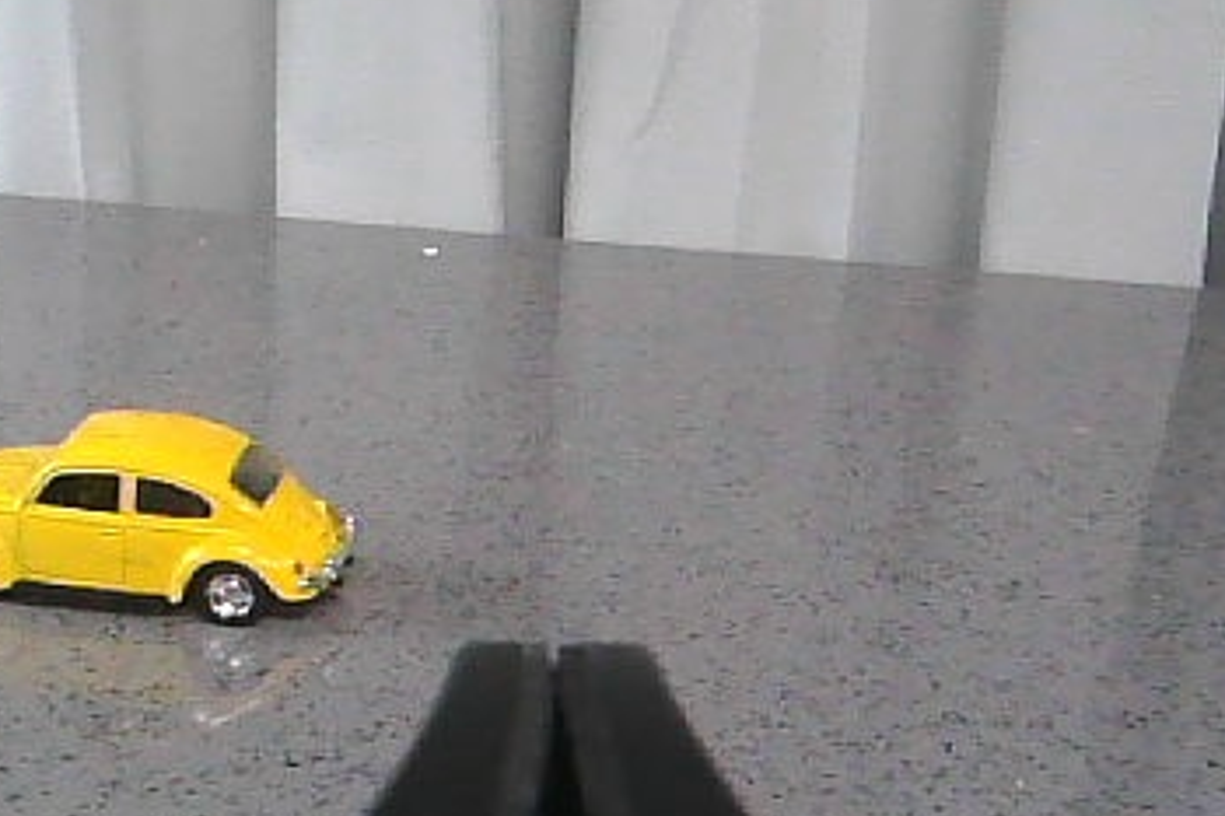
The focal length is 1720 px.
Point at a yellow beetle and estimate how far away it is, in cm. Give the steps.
Pixel: (155, 506)
Opposite edges: (115, 591), (131, 409)
Apparent size = √((131 - 115)² + (591 - 409)²) = 183 px
Real size ≈ 4.5 cm
Distance from the camera = focal length · real size / apparent size = 1720 · 4.5 / 183 = 42.3 cm
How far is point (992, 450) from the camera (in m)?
0.554
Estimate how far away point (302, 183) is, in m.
0.783
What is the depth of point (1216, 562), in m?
0.484
